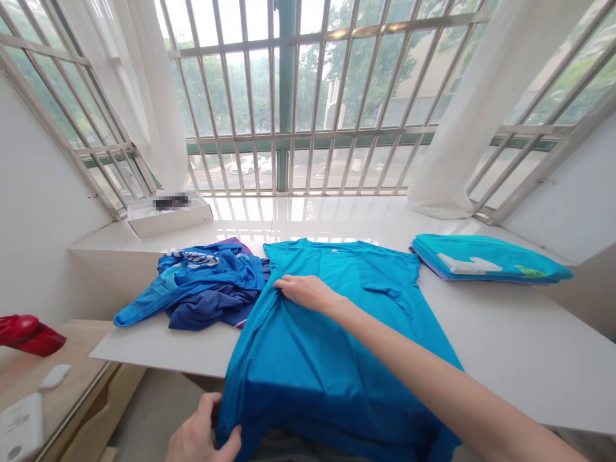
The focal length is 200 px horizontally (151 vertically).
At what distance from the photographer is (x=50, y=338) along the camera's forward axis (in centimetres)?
46.2

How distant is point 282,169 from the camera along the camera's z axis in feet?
3.79

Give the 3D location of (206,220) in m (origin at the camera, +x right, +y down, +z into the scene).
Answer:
(-0.499, -0.068, 0.890)

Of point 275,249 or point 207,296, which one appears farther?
point 275,249

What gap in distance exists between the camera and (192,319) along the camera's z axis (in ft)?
1.15

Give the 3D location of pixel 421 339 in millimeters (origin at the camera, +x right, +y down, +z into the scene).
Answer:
(189, 252, 414)

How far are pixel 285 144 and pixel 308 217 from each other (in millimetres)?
613

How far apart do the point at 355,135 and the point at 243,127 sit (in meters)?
0.56

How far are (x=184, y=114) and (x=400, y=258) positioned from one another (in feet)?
3.92

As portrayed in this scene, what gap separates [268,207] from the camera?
1.32 metres

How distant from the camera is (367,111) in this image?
0.97 metres

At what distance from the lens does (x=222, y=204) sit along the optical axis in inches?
50.18

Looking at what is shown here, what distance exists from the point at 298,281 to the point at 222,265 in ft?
0.63

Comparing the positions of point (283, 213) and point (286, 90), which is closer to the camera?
point (286, 90)

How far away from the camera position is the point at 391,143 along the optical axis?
1.09m

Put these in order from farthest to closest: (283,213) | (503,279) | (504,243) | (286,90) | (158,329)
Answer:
(283,213), (286,90), (504,243), (503,279), (158,329)

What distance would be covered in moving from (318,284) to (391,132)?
1.05 metres

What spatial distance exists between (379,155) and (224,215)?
103.7 cm

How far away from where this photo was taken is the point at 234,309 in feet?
1.30

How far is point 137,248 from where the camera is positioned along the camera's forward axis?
0.68m

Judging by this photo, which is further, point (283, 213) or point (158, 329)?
point (283, 213)

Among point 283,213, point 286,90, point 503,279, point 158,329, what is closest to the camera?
point 158,329

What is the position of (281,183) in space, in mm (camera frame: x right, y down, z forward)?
(-171, -385, 1218)
